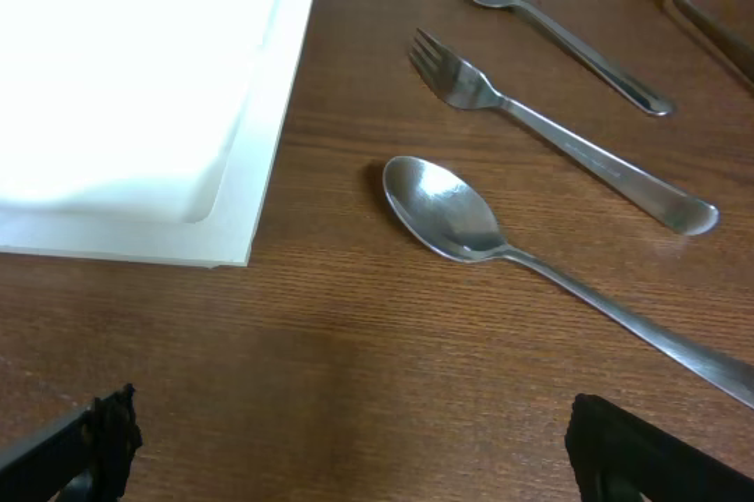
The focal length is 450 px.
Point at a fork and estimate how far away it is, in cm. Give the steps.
Pixel: (461, 85)
Edges: (409, 51), (707, 231)
Size in the image = √((707 - 409)² + (231 - 51)²) = 348 px
True size ≈ 19.4 cm
Depth = focal length × true size / size in the image = 450 × 19.4 / 348 = 25.1 cm
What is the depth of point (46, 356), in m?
0.196
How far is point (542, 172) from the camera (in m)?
0.242
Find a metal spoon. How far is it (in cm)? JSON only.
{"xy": [654, 103], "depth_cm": 26.4}
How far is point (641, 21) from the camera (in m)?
0.309
